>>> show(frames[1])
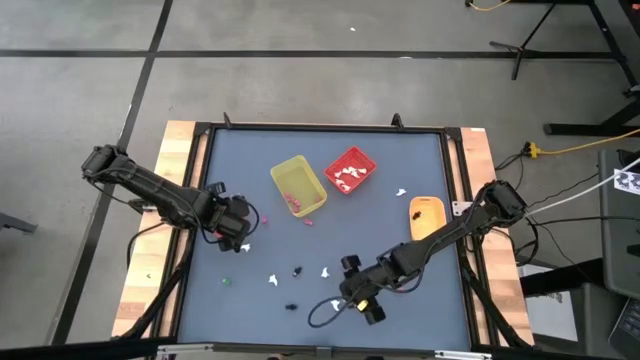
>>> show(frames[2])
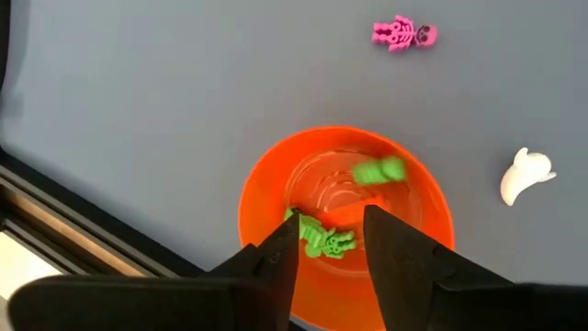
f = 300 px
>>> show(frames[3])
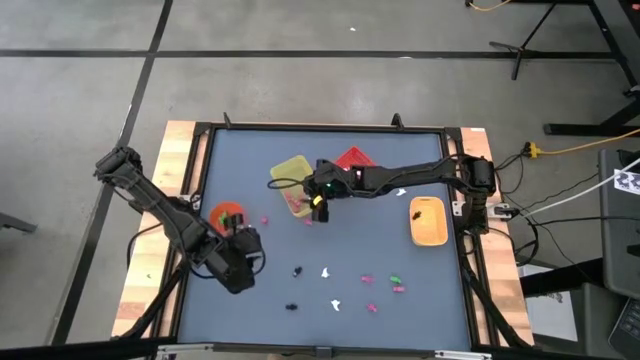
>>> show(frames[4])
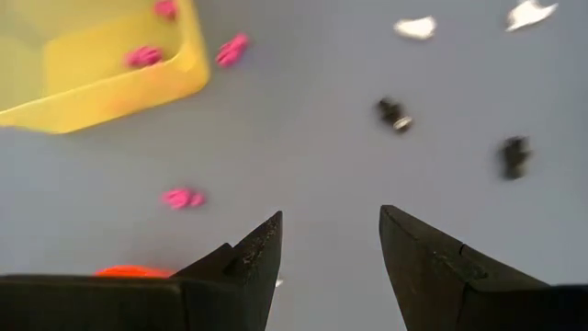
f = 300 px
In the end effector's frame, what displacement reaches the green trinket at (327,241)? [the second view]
right by 0.01 metres, down by 0.06 metres and forward by 0.07 metres
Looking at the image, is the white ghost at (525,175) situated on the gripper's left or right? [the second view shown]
right
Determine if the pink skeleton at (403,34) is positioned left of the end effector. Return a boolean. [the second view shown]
false
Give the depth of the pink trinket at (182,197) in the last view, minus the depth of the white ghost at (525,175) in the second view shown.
0.10 metres
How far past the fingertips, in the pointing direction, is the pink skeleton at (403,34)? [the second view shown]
~0.08 metres
